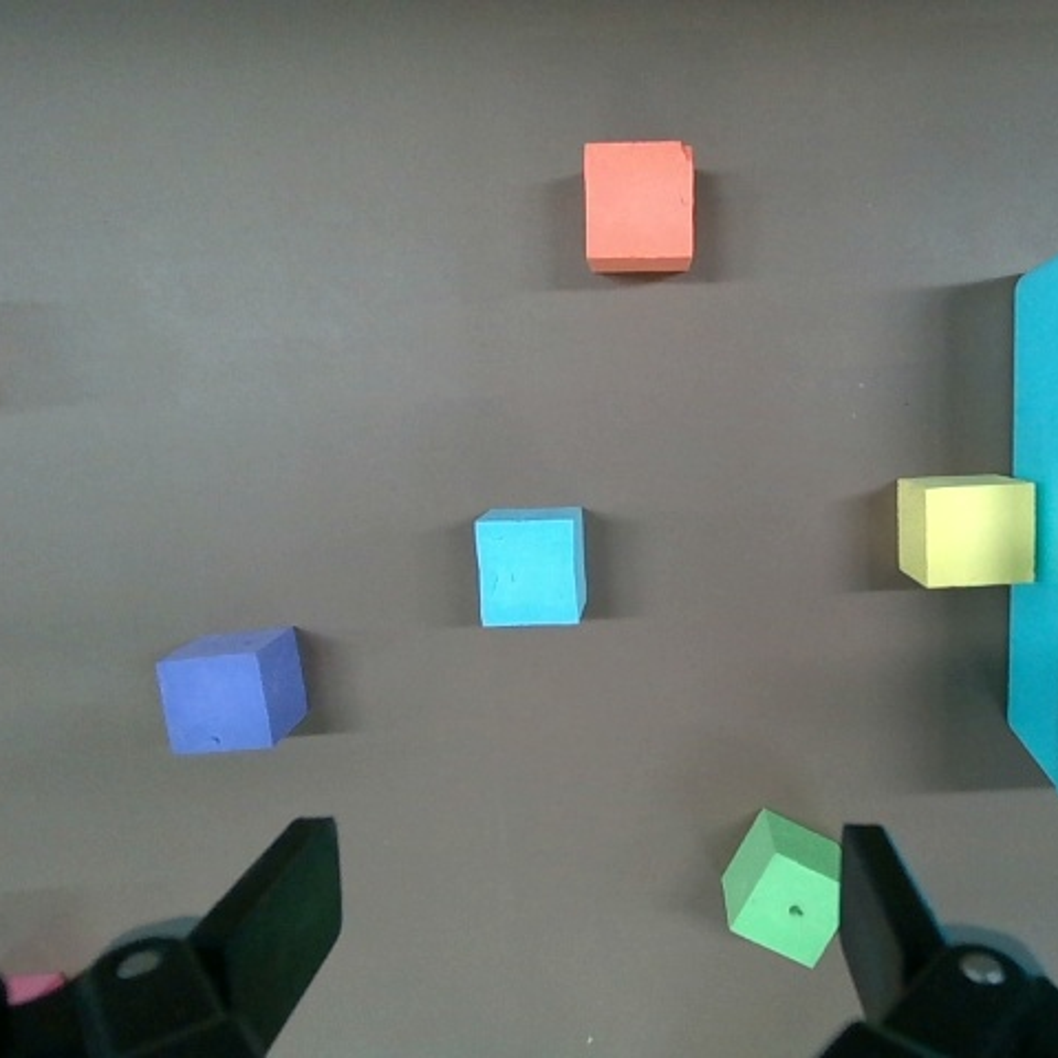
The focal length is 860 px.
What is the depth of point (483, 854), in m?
0.586
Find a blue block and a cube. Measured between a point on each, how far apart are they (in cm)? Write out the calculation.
Blue block: at (230, 688), depth: about 50.6 cm
Cube: at (964, 527), depth: about 49.1 cm
Gap across the image: about 44.2 cm
Depth gap = 50.6 - 49.1 = 1.5 cm
Straight-line distance = sqrt(gap across the image^2 + depth gap^2) = sqrt(44.2^2 + 1.5^2) = 44.2 cm
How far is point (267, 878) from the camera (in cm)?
12.6
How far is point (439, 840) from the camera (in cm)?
58.5
